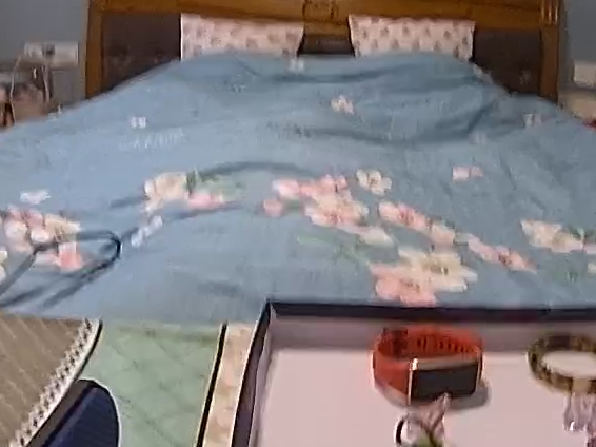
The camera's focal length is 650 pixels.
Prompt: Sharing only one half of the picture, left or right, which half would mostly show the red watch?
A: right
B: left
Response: A: right

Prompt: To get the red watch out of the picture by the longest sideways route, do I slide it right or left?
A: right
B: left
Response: B: left

